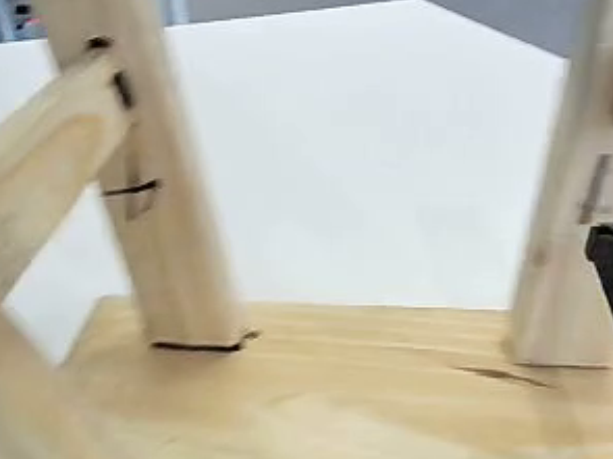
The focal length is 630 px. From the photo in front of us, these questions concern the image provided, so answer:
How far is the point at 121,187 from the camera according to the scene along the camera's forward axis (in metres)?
0.23

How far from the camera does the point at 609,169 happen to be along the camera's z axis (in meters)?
0.21

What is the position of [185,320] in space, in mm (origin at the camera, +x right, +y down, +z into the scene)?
(-51, 38, 264)

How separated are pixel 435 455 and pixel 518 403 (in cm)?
4.1

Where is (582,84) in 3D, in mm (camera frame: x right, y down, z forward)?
(84, -45, 197)

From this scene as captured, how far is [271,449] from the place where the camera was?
0.23 metres

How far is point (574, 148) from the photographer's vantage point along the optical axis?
8.15 inches

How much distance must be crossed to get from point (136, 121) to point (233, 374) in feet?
0.36

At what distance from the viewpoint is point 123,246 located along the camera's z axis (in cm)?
24.7

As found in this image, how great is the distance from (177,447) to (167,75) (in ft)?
0.43

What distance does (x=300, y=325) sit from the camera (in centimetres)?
28.4

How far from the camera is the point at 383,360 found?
26.2 centimetres

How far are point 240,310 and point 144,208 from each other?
67 mm

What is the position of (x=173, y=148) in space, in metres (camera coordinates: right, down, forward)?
(-0.048, -0.029, 0.222)

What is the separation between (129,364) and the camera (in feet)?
0.87

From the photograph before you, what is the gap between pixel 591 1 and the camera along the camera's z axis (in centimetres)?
19.1

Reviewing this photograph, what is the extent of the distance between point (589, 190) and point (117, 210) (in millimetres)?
168
